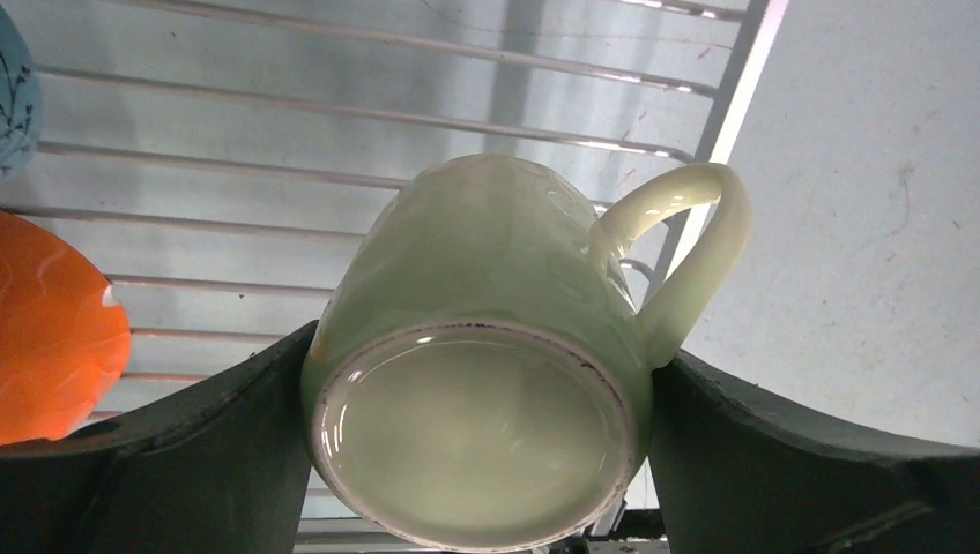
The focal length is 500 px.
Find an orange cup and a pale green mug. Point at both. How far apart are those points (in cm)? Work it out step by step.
Orange cup: pixel (66, 341), depth ≈ 15.7 cm
Pale green mug: pixel (488, 351), depth ≈ 9.2 cm
Difference in the image plane ≈ 13.6 cm
Depth difference = 15.7 - 9.2 = 6.5 cm
Total distance = sqrt(difference in the image plane^2 + depth difference^2) = sqrt(13.6^2 + 6.5^2) = 15.1 cm
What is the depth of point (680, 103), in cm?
22.1
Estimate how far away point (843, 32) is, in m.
0.215
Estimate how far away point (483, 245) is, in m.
0.102
